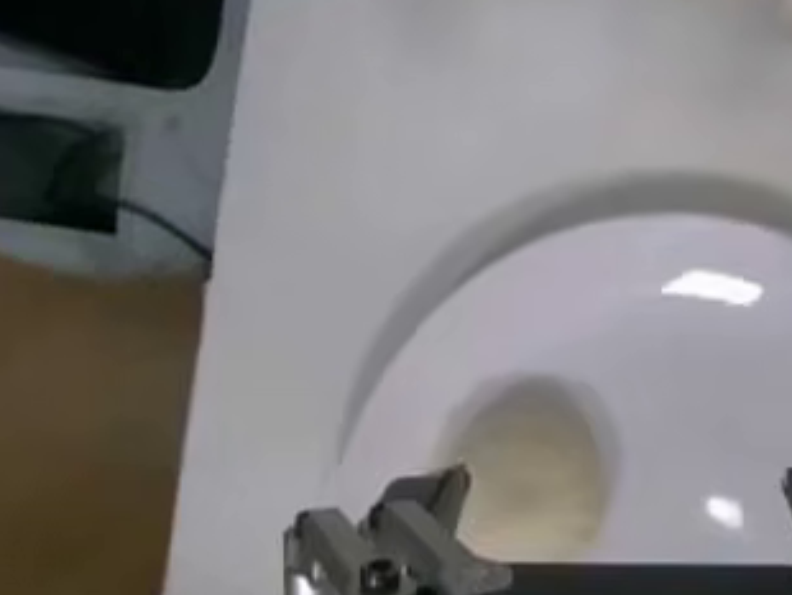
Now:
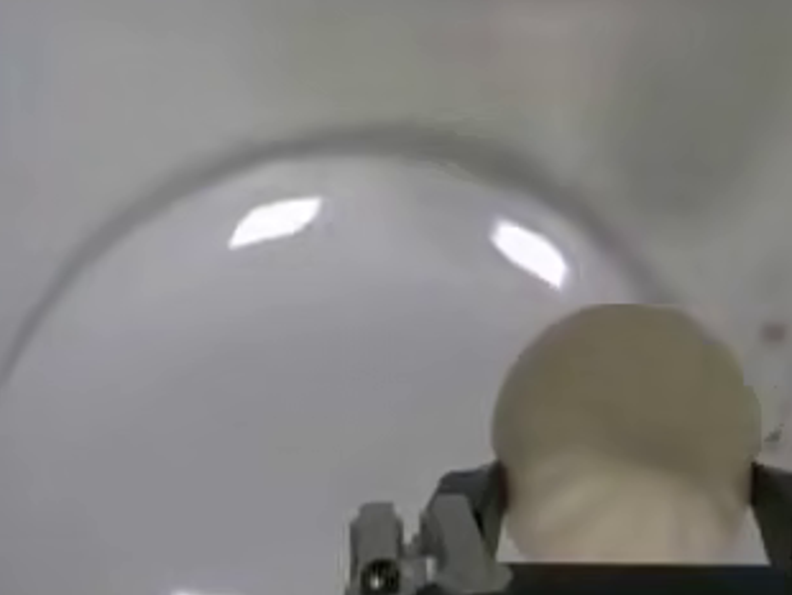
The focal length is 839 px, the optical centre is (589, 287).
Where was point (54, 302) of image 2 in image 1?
[407, 322]
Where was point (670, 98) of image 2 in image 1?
out of view
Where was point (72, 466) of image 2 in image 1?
[414, 473]
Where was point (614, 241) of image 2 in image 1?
out of view
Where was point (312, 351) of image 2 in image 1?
[626, 395]
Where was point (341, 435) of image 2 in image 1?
[643, 477]
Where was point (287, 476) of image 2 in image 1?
[591, 507]
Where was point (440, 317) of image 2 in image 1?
[749, 379]
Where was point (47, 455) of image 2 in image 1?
[395, 461]
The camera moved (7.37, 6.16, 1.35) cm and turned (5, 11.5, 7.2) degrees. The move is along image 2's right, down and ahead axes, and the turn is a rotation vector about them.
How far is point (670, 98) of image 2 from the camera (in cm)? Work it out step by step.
Match in image 1: out of view, so can't triangulate
Depth ≈ 44.6 cm
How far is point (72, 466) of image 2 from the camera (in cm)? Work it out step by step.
Match in image 1: (414, 473)
Lens distortion: small
Without the rotation = (414, 473) rotated by (-5, -11.5, -7.2) degrees = (254, 600)
Disparity in x = 254 - 72 = 182 px
Pixels from centre = 254 - 589 = -335 px
Depth = (focal length × move right - pixels from centre × move ahead) / disparity = (839 × 7.37 - (-335) × 1.35) / 182 = (6183.43 - (-452.25)) / 182 = 6635.68 / 182 = 36.5 cm
